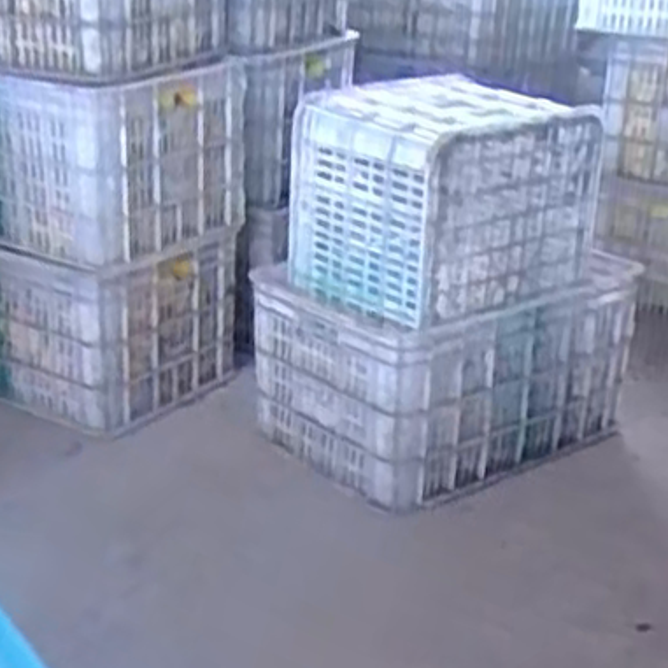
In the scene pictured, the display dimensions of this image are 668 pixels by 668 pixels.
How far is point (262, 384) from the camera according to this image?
176.8 cm

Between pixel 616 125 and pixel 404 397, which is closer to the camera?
pixel 404 397

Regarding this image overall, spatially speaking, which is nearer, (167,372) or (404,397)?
(404,397)

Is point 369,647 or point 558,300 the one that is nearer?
point 369,647

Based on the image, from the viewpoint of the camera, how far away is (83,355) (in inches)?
68.02

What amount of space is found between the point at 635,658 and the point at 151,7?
1094 mm

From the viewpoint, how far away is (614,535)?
1.573 meters

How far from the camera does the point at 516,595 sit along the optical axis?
1440 mm

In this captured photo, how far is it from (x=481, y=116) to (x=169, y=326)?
589 millimetres

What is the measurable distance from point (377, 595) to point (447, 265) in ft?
1.437

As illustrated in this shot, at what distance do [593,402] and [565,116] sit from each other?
45.2cm

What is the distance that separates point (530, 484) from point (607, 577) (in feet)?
0.770

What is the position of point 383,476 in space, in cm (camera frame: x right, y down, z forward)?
(6.8, 19.7, 159.5)

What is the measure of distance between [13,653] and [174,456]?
1427 millimetres

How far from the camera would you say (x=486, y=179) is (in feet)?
5.277

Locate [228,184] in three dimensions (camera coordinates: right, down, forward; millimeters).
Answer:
(-170, -241, 1863)

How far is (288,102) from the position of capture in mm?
1960

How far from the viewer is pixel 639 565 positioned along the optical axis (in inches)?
58.85

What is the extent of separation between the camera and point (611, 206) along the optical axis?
225.5 cm

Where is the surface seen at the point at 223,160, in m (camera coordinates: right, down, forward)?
(-0.177, -0.278, 1.843)

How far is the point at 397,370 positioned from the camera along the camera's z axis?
1.530m

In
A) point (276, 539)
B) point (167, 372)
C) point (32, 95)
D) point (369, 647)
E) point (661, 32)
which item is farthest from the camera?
point (661, 32)

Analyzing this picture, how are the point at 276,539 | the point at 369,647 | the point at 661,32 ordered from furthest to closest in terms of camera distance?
the point at 661,32
the point at 276,539
the point at 369,647
